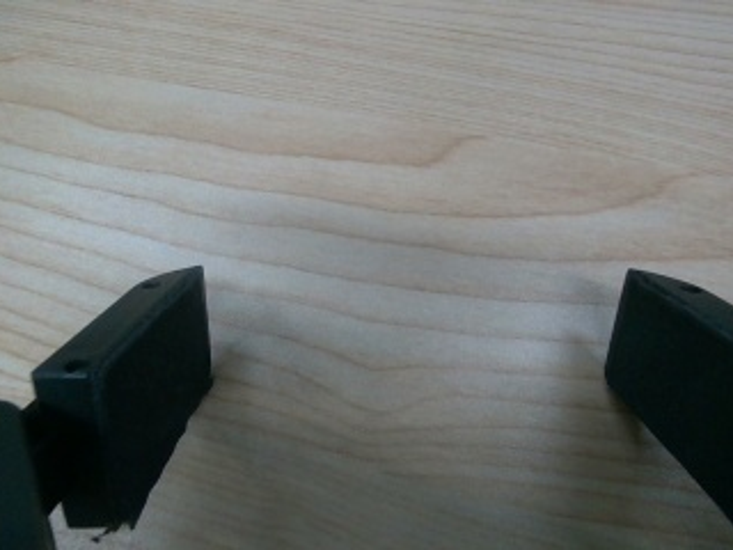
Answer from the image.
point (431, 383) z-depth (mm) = 101
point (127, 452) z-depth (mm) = 65
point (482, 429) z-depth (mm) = 97
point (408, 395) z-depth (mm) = 100
